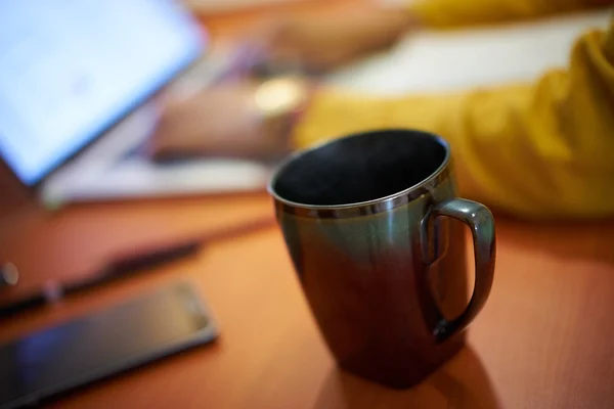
<question>Guess how far the mug rim is from the lens. Reply in plain English.</question>
<answer>Looks like 45.5 centimeters.</answer>
<question>Guess how far the ceramic coffee mug is from the lens. Reply in plain English.</question>
<answer>Looks like 46.4 centimeters.</answer>
<question>Guess how far the mug handle is from the lens. Reply in plain English.</question>
<answer>Looks like 45.2 centimeters.</answer>
<question>Guess how far pixel (349,287) is from the lens. Reply in plain English.</question>
<answer>Looks like 48.0 centimeters.</answer>
<question>Guess how far pixel (391,254) is from the lens. Reply in plain English.</question>
<answer>Looks like 46.5 centimeters.</answer>
<question>Guess how far pixel (343,281) is from the lens. Reply in plain English.</question>
<answer>Looks like 48.0 centimeters.</answer>
<question>How far back from the lens is pixel (111,335)? Reply in plain English.</question>
<answer>I'd say 60.8 centimeters.</answer>
